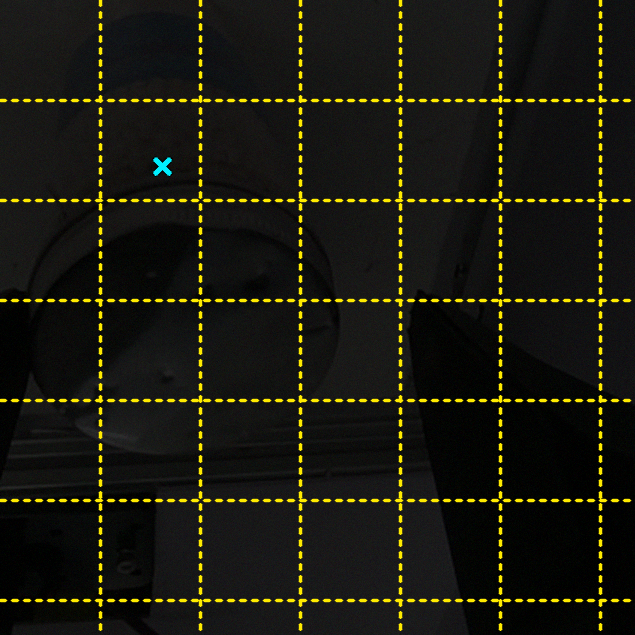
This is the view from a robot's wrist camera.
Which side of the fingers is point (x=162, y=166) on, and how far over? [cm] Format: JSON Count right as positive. {"right_cm": -1.1}
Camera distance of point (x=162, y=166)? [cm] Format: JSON {"result_cm": 13.9}
